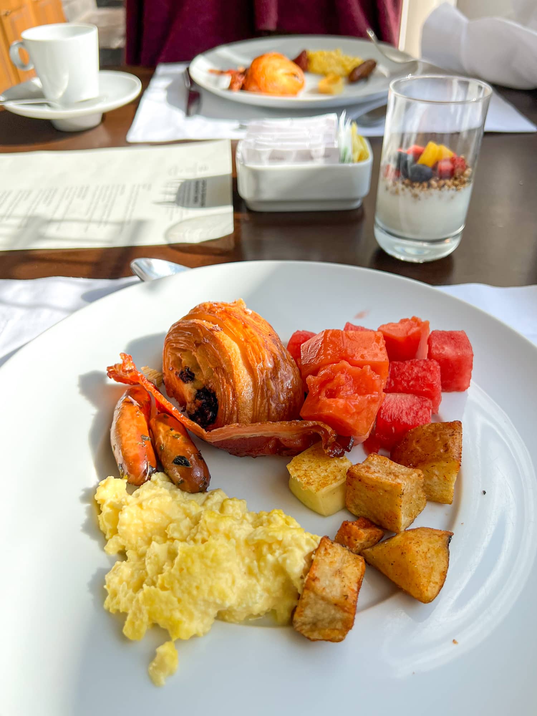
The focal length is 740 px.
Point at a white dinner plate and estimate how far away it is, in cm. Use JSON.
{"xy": [311, 80], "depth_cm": 85.4}
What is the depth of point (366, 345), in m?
0.428
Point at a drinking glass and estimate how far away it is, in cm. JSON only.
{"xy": [429, 164], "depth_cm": 52.1}
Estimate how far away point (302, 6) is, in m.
1.078
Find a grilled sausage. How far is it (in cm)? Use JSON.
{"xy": [133, 436], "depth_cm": 39.4}
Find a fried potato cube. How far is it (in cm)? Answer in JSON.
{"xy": [329, 593], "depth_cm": 32.9}
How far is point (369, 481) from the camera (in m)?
0.368
